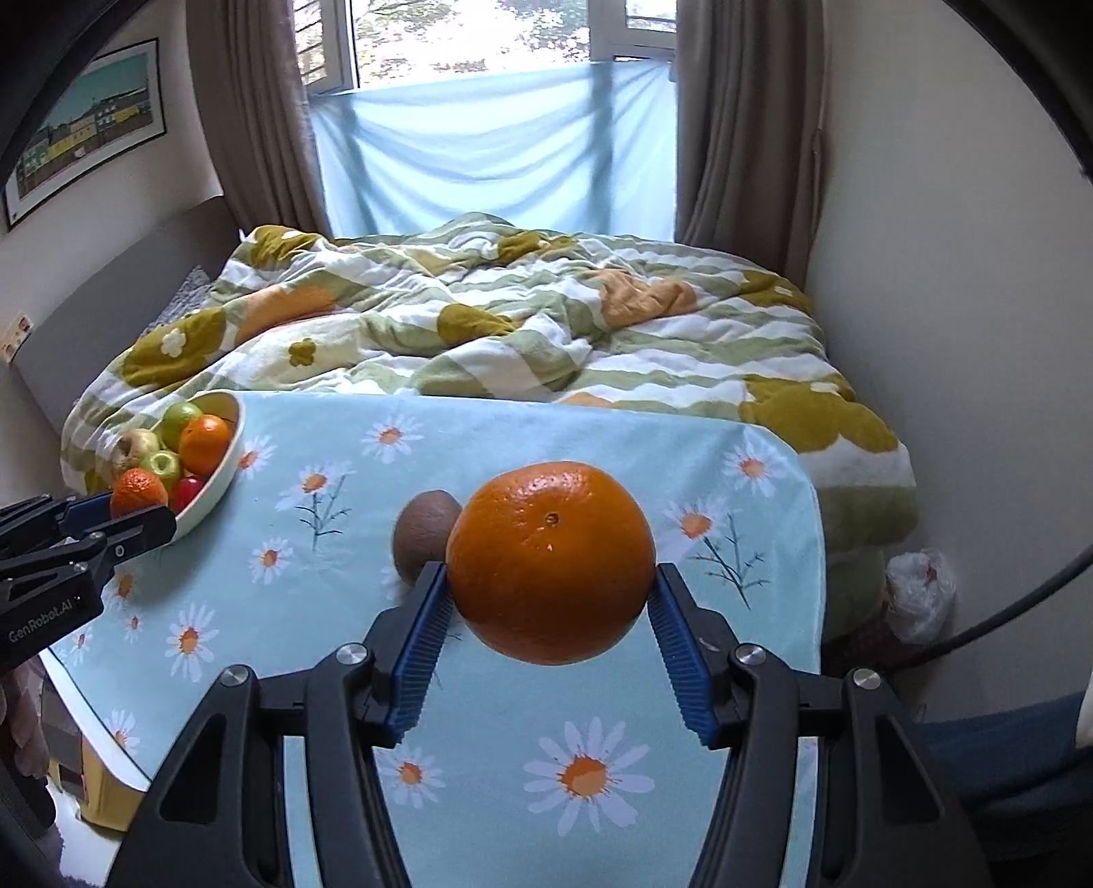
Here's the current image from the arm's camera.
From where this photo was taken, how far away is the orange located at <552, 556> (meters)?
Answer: about 0.094 m
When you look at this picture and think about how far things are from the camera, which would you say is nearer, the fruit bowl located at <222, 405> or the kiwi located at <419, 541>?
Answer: the kiwi
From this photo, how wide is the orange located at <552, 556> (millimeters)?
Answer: about 53 mm
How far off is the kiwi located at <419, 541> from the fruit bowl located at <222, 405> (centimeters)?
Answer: about 31.9 cm
